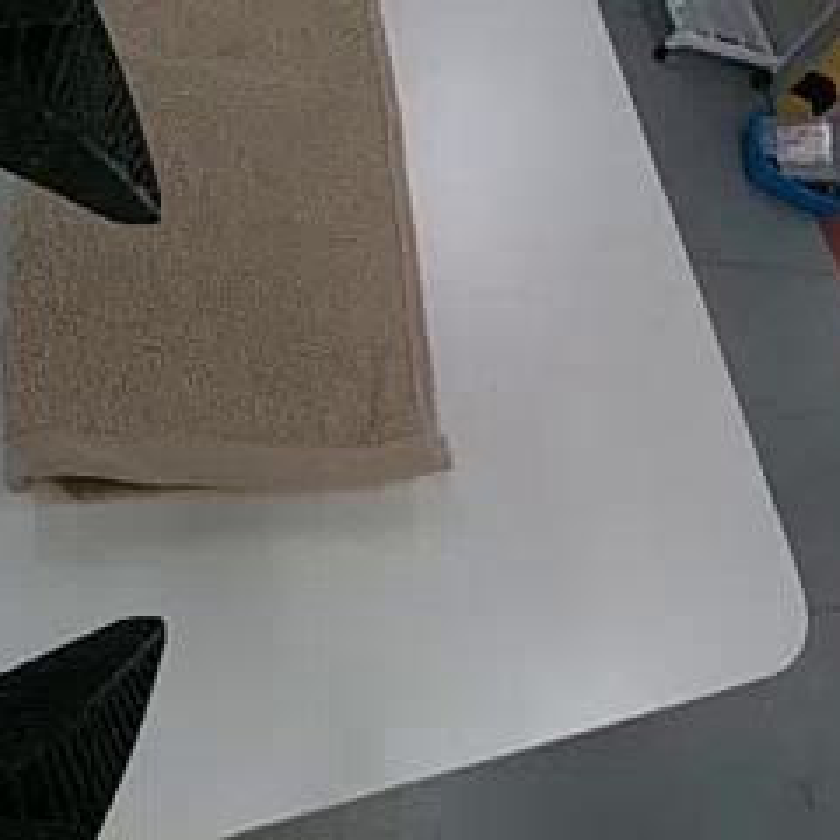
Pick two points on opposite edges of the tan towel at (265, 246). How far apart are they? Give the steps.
Actual size ≈ 16.6 cm
Edges: (15, 246), (411, 246)
Size in pixels = 411 - 15 = 396 px
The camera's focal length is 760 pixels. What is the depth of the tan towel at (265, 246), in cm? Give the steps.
Depth = focal length * actual size / size in pixels = 760 * 16.6 / 396 = 31.9 cm
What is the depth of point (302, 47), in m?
0.387
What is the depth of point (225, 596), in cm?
27.5
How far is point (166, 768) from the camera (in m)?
0.247
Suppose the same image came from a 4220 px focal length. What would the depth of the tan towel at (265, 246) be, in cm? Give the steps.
Depth = focal length * actual size / size in pixels = 4220 * 16.6 / 396 = 176.9 cm
